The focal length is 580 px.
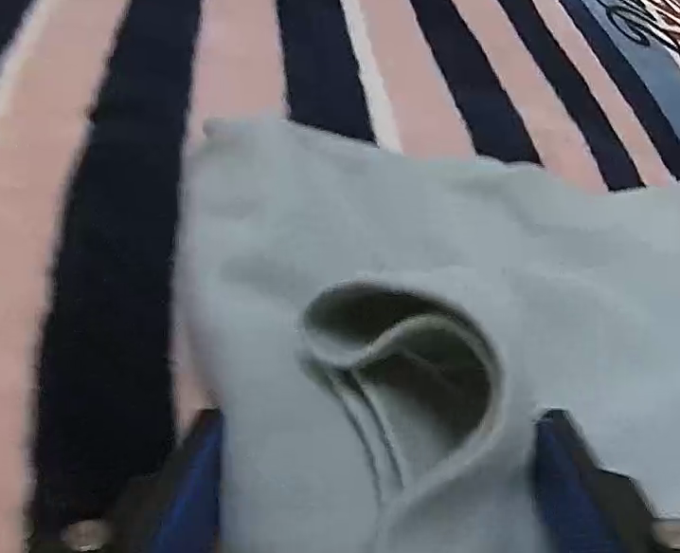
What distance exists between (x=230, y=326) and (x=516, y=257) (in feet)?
0.271

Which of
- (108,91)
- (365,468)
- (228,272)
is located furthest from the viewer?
(108,91)

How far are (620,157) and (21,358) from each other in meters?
0.258

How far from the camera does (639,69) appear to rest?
0.331 meters

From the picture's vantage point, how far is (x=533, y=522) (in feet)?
0.345

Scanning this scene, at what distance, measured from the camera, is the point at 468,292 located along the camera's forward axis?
12.1 cm

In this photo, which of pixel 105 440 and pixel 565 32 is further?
pixel 565 32

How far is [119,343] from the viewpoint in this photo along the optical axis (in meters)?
0.127

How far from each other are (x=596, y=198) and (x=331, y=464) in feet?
0.462

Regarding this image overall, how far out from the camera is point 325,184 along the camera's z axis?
0.501 feet

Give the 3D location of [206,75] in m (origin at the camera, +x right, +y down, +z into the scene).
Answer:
(-0.048, -0.071, 0.196)

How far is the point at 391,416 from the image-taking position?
11.8 centimetres

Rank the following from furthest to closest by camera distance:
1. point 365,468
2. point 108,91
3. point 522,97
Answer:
point 522,97, point 108,91, point 365,468

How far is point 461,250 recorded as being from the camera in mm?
154

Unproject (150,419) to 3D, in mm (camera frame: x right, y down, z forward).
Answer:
(-41, 31, 118)

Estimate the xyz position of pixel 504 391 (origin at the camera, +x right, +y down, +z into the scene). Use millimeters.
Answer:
(32, 23, 110)

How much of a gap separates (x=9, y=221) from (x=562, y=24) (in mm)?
337

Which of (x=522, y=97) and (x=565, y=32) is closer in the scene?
(x=522, y=97)

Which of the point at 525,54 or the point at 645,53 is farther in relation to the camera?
the point at 645,53

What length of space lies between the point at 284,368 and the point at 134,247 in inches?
2.12

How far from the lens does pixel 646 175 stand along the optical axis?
25.1 cm

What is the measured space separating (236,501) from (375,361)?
41 mm

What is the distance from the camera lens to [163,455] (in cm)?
11.5
